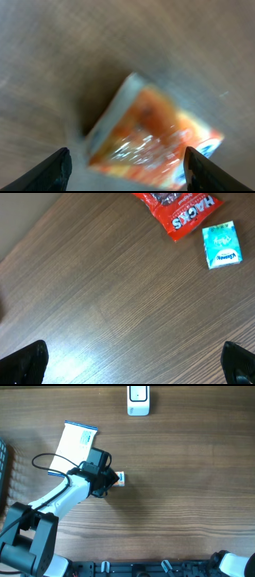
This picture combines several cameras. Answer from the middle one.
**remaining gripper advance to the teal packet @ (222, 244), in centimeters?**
24.3 cm.

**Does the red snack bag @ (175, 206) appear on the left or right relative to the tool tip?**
Right.

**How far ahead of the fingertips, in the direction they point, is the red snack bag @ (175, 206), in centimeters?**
31.0 cm.

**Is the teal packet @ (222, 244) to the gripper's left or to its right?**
Right.

